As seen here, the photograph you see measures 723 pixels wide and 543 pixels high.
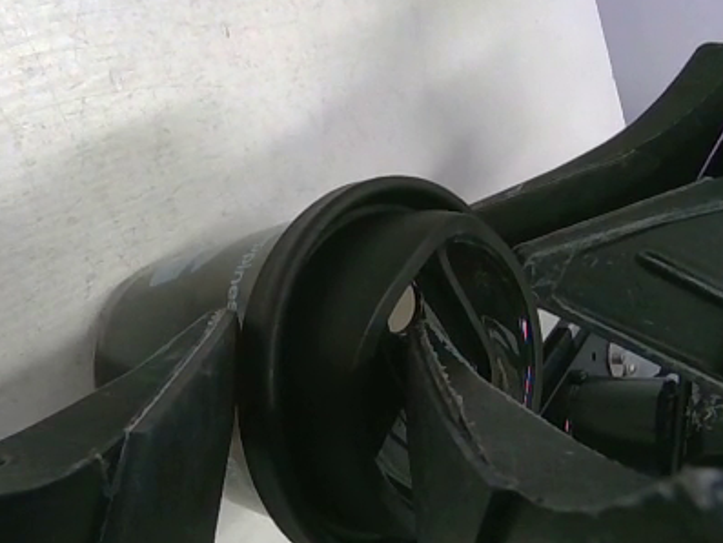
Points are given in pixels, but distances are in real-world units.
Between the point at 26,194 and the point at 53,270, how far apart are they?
0.074 ft

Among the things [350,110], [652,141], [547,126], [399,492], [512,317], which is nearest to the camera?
[399,492]

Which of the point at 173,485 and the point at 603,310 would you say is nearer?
the point at 173,485

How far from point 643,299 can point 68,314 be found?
159mm

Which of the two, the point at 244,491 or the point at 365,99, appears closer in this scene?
the point at 244,491

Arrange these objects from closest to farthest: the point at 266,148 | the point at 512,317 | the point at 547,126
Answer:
the point at 512,317, the point at 266,148, the point at 547,126

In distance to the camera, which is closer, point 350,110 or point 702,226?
point 702,226

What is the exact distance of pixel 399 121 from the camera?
0.340 m

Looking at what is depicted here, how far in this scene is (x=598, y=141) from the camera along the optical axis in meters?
0.546

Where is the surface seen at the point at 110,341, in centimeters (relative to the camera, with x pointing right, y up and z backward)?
(-7.2, -2.0, -20.3)

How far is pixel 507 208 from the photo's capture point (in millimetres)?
220

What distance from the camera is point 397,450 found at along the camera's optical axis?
0.480 ft

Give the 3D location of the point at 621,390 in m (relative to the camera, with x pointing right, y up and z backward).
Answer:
(0.148, -0.068, -0.412)

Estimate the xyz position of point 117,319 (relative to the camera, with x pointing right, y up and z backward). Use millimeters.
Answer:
(-71, -14, -207)

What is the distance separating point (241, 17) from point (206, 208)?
0.076 metres

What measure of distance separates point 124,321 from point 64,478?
143 mm

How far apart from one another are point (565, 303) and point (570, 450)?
0.109m

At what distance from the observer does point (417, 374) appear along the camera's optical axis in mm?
116

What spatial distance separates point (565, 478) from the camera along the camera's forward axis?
0.072 meters

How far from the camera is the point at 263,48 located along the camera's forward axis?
0.271 metres

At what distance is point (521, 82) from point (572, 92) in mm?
85

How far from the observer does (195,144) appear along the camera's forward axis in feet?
0.796

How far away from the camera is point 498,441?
0.277ft
